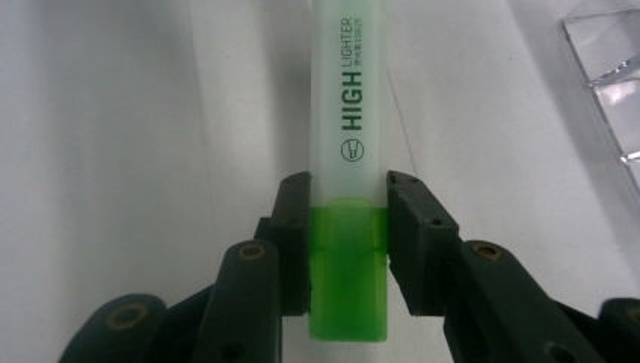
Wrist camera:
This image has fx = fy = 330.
### distance camera the green highlighter near (349, 152)
(in cm)
8.4

### I need to know which of the surface at (56, 138) and the surface at (479, 82) is farther from the camera.
surface at (479, 82)

### Which is at a greater distance from the camera, the surface at (186, 271) or the surface at (544, 198)?
surface at (544, 198)

### What's the straight distance from the surface at (266, 70) over to the green highlighter near (349, 152)? (in cm)
9.0

